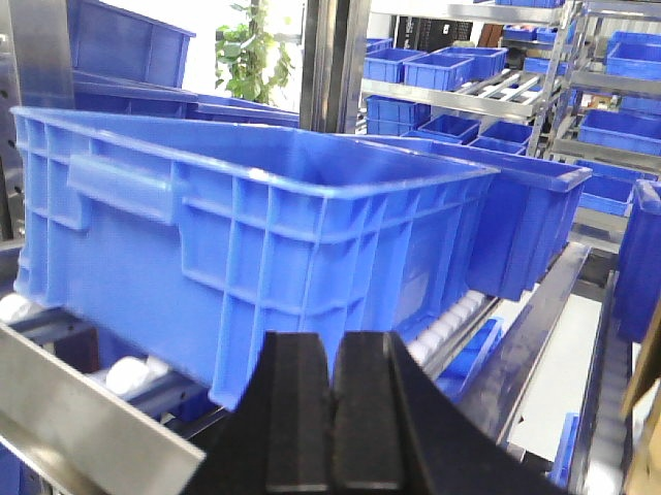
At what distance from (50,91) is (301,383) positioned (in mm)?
530

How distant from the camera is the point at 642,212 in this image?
2.052 ft

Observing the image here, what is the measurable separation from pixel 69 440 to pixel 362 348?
31.7 centimetres

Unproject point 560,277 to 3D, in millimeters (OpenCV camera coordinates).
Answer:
(333, 75, 752)

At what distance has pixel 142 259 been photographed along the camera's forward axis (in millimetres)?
379

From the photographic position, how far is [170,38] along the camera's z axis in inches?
52.49

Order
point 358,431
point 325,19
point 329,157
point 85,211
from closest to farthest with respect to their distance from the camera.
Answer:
1. point 358,431
2. point 85,211
3. point 329,157
4. point 325,19

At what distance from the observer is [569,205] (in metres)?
0.838

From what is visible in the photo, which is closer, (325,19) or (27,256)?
(27,256)

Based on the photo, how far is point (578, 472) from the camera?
0.384m

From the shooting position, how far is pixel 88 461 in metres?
0.334

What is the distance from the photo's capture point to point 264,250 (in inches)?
12.18

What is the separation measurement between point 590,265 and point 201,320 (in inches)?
35.34

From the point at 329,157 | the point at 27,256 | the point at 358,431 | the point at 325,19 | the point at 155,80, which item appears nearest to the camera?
the point at 358,431

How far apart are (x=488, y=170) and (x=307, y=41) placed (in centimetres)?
54.7

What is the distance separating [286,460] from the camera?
0.075 metres

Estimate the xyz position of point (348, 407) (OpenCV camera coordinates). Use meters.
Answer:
(0.003, 0.032, 0.090)

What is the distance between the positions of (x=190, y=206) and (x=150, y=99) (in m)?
0.513

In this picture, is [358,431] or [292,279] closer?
[358,431]

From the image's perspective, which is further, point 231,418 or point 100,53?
point 100,53

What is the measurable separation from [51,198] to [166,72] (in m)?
1.033

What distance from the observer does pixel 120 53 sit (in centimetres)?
123.6

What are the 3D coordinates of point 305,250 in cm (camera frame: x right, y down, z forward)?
(-1.6, 1.4, 30.7)
